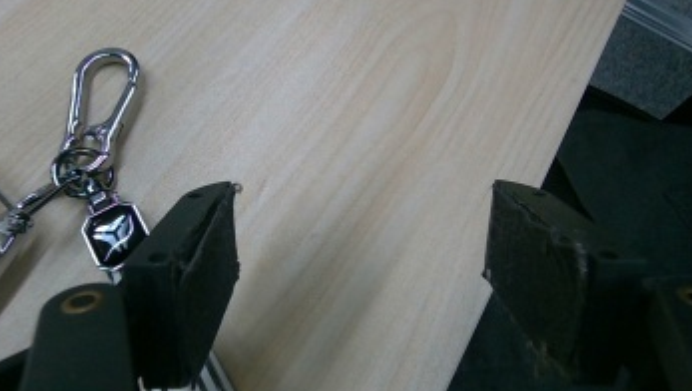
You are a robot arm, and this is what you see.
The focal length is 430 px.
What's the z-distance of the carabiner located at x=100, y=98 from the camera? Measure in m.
roughly 0.139 meters

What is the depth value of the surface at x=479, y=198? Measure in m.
roughly 0.151 meters

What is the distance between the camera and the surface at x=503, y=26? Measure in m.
roughly 0.177 meters

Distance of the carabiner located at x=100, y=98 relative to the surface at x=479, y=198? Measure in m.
roughly 0.132 meters

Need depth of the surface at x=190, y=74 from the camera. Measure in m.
roughly 0.147 meters

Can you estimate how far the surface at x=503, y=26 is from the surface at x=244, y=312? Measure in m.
roughly 0.149 meters

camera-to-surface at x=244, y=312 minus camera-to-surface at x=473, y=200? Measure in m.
roughly -0.024 meters

